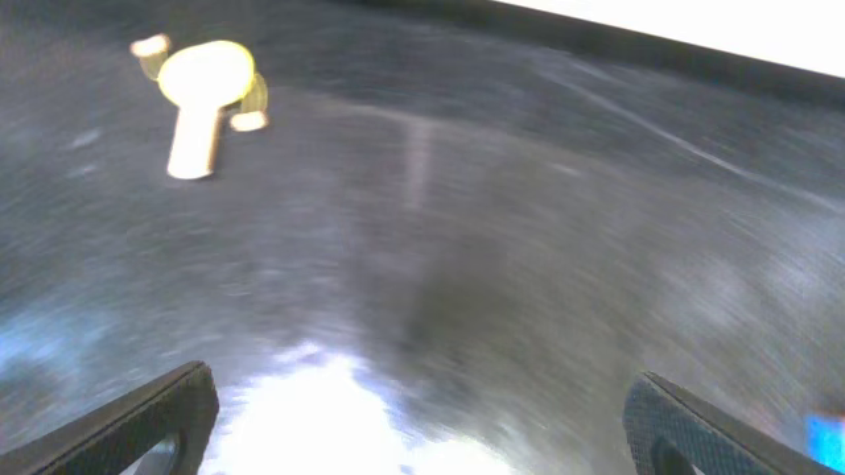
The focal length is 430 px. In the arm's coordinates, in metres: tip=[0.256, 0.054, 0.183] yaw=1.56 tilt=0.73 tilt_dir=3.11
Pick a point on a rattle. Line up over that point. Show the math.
Rattle: at (198, 91)
Where the gripper would land: (415, 355)
Gap right in the picture ≈ -0.161 m
Gap up in the picture ≈ 0.178 m
Picture right, in the arm's axes = (cos(yaw), sin(yaw)) = (cos(1.56), sin(1.56)) = (0.011, 1.000)
Picture up, in the arm's axes = (-sin(yaw), cos(yaw)) = (-1.000, 0.011)
Move = gap right × picture right + gap up × picture up = -0.161 × (0.011, 1.000) + 0.178 × (-1.000, 0.011) = (-0.180, -0.159) m
Target = tip + move = (0.256, 0.054) + (-0.180, -0.159) = (0.076, -0.105) m
Distance to move = √((-0.180)² + (-0.159)²) = 0.240 m
Already lined up (within 0.02 m)? 0.240 ≥ 0.02, so no
